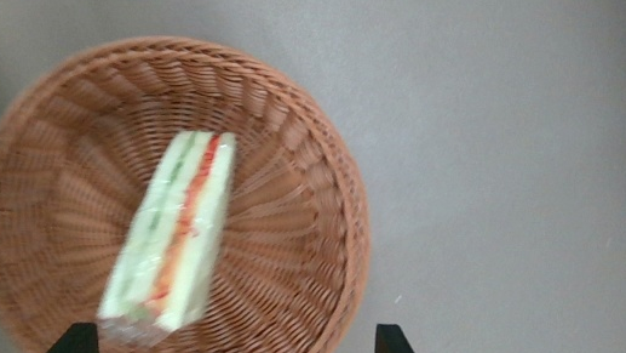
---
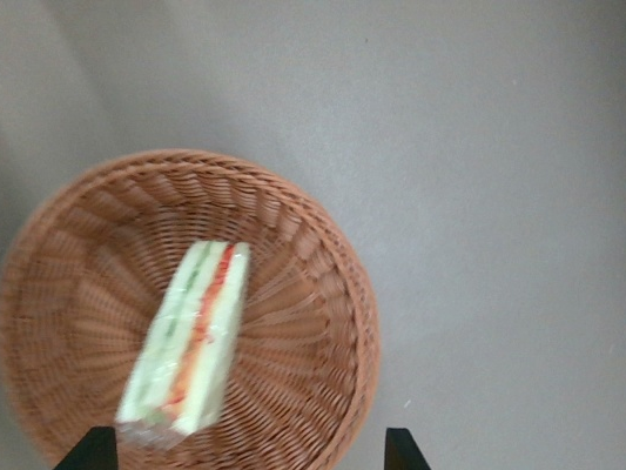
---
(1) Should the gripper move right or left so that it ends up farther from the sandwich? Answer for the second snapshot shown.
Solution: Right
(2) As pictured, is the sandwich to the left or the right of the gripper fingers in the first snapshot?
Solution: Left
